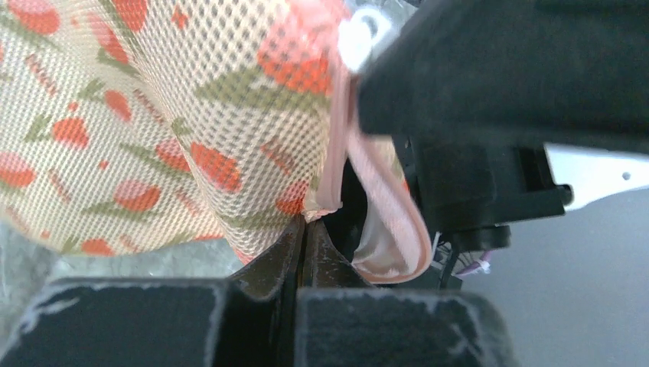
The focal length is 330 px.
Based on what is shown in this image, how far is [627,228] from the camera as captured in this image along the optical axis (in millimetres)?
394

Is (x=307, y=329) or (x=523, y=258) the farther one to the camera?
(x=523, y=258)

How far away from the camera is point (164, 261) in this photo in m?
0.257

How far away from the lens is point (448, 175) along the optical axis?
0.194 m

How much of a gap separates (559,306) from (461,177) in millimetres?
266

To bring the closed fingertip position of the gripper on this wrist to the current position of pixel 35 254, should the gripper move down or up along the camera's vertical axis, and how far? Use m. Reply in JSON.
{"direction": "down", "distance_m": 0.033}

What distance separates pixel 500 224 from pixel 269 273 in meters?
0.156

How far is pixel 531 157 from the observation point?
18.2cm

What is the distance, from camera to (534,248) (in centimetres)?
34.9

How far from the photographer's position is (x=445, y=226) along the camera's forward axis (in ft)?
0.648

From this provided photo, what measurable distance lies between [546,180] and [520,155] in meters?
0.019

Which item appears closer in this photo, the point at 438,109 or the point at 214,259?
the point at 438,109

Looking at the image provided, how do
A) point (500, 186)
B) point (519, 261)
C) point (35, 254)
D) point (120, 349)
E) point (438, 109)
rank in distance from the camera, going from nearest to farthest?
1. point (120, 349)
2. point (438, 109)
3. point (500, 186)
4. point (35, 254)
5. point (519, 261)

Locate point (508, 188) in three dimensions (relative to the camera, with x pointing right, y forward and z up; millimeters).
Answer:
(102, 180, -2)

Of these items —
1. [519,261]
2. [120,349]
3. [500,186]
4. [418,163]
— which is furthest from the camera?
[519,261]

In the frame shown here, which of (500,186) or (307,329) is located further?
(500,186)

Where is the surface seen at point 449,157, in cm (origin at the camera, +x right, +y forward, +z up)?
(7.4, 19.4, 1.7)

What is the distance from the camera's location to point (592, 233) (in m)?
0.378

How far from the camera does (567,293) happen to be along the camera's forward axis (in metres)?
0.351

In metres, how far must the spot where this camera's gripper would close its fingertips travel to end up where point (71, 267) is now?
0.205

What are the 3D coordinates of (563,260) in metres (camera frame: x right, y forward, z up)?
(0.263, 0.358, -0.082)

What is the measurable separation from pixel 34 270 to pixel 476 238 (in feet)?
0.987

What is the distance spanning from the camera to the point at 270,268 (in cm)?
8.7

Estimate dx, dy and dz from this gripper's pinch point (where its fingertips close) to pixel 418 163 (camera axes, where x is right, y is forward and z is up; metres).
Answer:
(0.067, 0.064, 0.032)

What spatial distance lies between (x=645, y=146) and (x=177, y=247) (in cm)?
27.5

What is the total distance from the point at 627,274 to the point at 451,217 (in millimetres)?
346

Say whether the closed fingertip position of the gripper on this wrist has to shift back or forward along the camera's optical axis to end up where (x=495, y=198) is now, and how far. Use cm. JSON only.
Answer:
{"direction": "forward", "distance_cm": 3.1}
